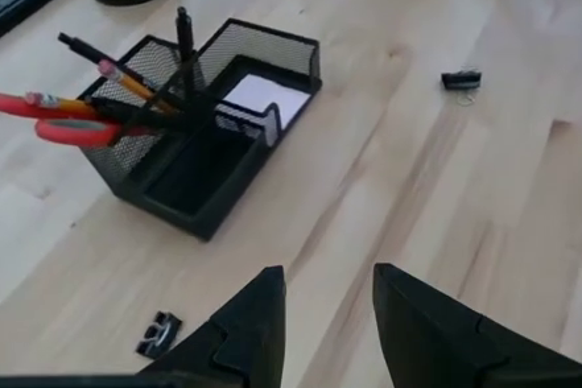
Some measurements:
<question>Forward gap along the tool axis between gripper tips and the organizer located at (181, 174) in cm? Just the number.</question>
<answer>26.6</answer>
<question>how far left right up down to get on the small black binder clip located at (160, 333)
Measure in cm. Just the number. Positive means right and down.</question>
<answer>(-9.9, 13.2)</answer>
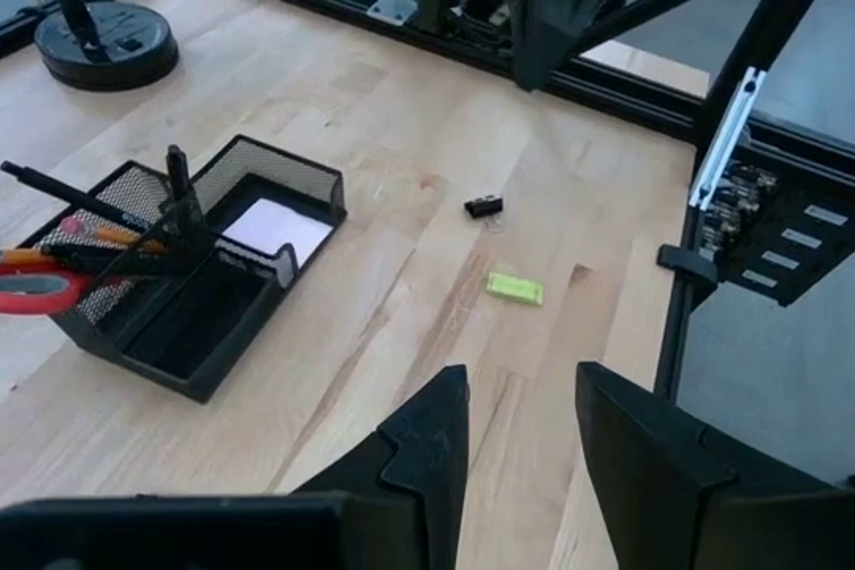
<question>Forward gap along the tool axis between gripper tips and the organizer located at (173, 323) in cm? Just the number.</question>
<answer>25.0</answer>
